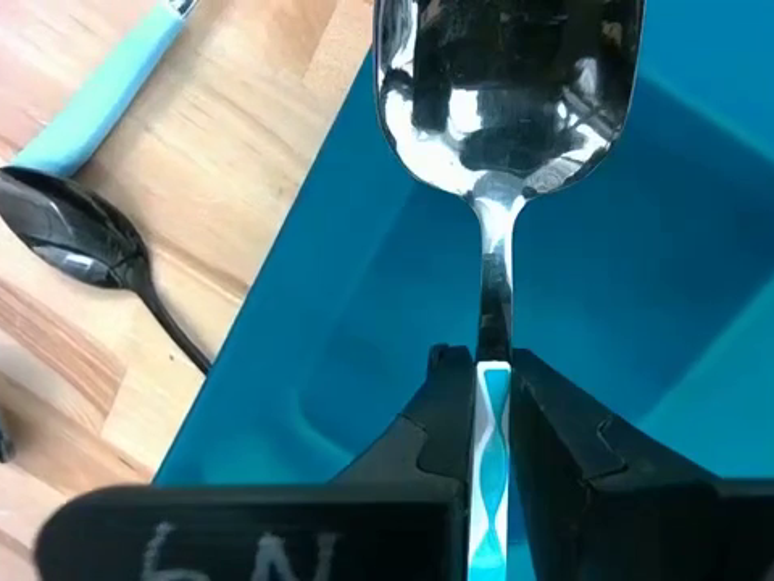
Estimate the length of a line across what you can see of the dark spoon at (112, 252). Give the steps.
Physical size: about 2.7 cm
Edges: (90, 284), (132, 225)
Size in the image = sqrt((132 - 90)^2 + (284 - 225)^2) = 72 px
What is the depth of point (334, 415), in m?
0.195
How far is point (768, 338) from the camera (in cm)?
15.5
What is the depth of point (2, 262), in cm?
20.9
